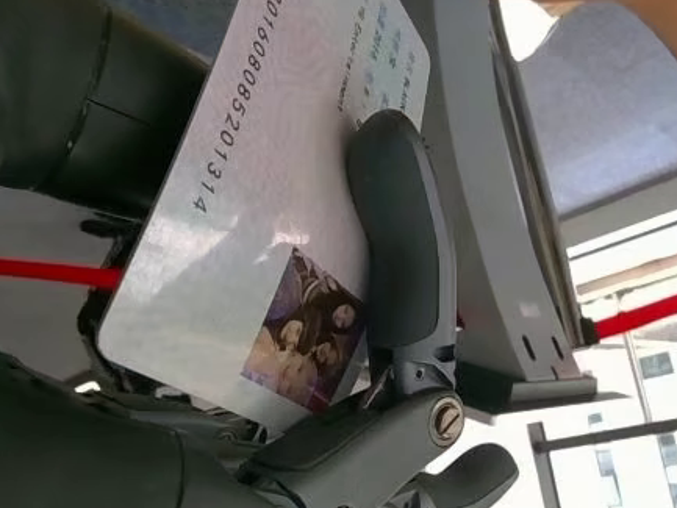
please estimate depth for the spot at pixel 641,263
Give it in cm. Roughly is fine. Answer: 376 cm.
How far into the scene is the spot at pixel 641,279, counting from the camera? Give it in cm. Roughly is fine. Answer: 374 cm.
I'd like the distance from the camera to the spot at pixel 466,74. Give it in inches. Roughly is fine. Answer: 55 in.
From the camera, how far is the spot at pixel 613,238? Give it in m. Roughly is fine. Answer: 3.76 m.
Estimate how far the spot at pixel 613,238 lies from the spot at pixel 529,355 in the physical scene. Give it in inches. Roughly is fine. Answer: 114 in.
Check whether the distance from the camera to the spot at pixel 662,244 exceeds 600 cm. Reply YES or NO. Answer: NO.
